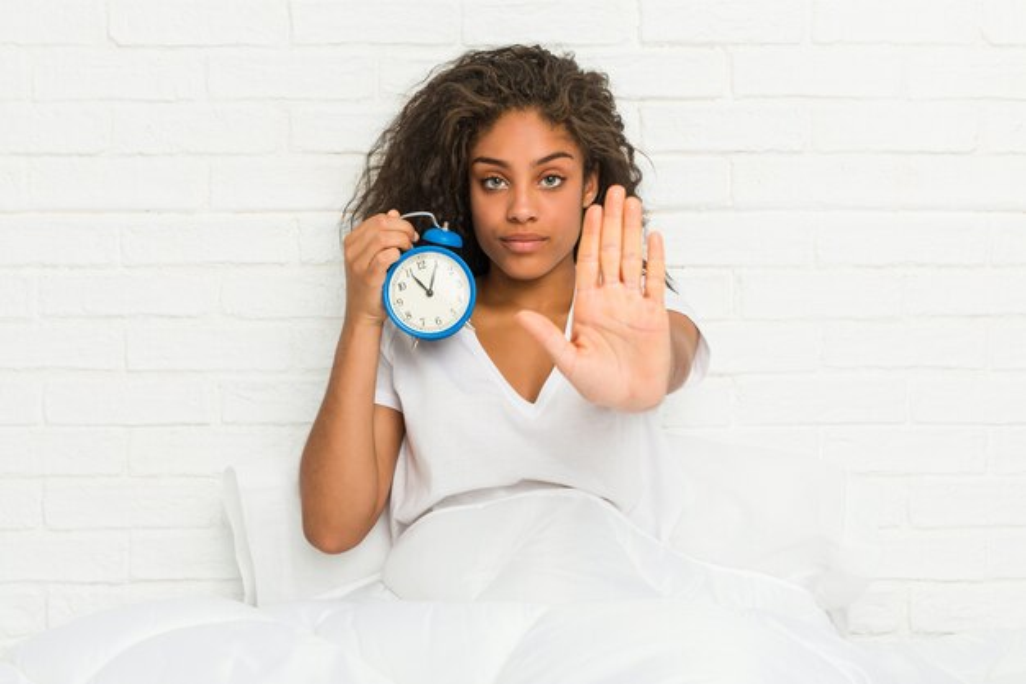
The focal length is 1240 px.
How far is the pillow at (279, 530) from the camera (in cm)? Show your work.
Endpoints: (230, 533), (389, 533)
Physical span ≈ 24.4 cm
Span in the image = 389 − 230 = 159 px
Depth = focal length × physical span / span in the image = 1240 × 24.4 / 159 = 190.3 cm
